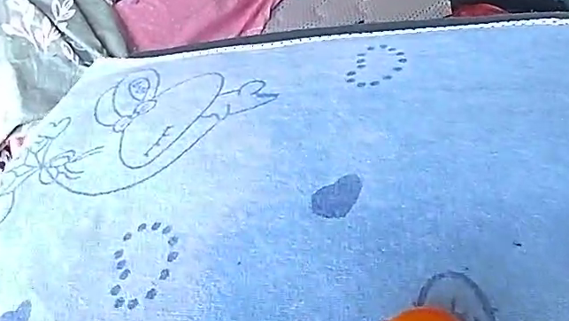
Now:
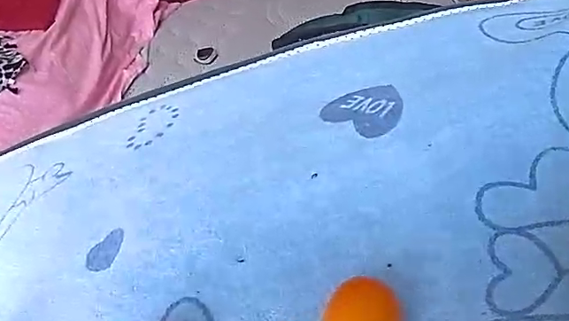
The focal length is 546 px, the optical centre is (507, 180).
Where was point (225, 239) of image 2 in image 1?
[495, 216]
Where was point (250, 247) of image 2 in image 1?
[527, 231]
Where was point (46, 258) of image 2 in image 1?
[253, 187]
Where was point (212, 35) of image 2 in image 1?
out of view
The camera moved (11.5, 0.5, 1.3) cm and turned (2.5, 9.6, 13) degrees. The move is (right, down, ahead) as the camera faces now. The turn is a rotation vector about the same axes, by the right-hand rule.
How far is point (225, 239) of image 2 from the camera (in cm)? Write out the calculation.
Same point in image 1: (495, 216)
Lens distortion: too large to triangulate
Estimated depth ≈ 29.2 cm
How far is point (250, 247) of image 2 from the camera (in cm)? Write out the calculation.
Same point in image 1: (527, 231)
Lens distortion: too large to triangulate
Estimated depth ≈ 28.7 cm
